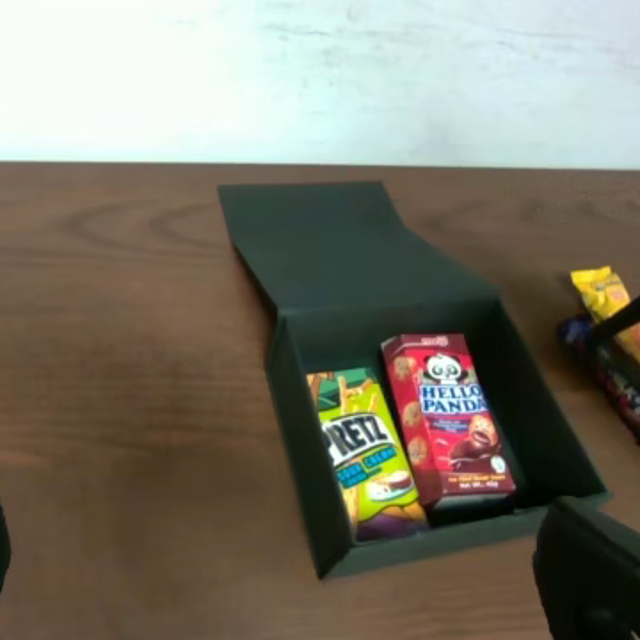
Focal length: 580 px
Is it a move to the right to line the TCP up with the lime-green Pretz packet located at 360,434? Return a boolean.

true

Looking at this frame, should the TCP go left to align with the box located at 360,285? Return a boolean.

false

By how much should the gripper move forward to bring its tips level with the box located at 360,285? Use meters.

around 0.389 m

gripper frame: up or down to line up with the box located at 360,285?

down

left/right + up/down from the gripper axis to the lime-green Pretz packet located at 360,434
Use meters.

0.072 m right, then 0.203 m down

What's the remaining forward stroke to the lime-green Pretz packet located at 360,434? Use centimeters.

around 29.3 cm

